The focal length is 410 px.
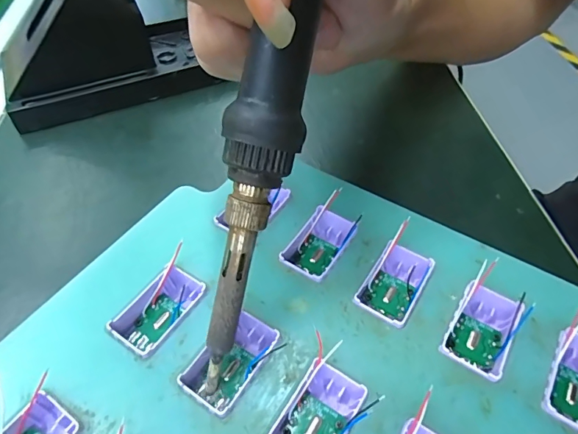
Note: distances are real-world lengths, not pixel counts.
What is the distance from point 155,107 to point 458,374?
231mm

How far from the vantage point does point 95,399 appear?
12.6 cm

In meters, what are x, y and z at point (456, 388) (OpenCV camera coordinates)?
(0.051, 0.052, 0.127)

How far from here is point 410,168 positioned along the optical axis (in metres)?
0.24

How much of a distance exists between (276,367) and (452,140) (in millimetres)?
180

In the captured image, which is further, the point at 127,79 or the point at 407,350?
the point at 127,79

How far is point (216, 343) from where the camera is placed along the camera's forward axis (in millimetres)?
126

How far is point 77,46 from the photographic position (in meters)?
0.24

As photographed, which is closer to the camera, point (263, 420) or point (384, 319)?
point (263, 420)

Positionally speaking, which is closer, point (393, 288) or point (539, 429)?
point (539, 429)

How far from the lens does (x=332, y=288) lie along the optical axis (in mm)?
150

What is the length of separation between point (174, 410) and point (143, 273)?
0.170 ft

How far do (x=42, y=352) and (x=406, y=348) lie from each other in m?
0.12

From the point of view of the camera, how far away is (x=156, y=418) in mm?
122

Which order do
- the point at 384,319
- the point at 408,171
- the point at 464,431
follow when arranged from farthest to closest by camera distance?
the point at 408,171
the point at 384,319
the point at 464,431

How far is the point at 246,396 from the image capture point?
0.13m

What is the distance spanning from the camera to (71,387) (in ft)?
0.42

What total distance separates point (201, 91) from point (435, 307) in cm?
21.0

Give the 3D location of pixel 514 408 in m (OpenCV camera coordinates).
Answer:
(0.067, 0.057, 0.124)

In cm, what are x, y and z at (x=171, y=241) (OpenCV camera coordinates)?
(-4.6, 1.0, 16.2)

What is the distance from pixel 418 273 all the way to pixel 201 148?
0.15m

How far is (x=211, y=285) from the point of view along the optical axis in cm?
14.9

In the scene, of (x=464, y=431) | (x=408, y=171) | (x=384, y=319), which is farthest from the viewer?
(x=408, y=171)
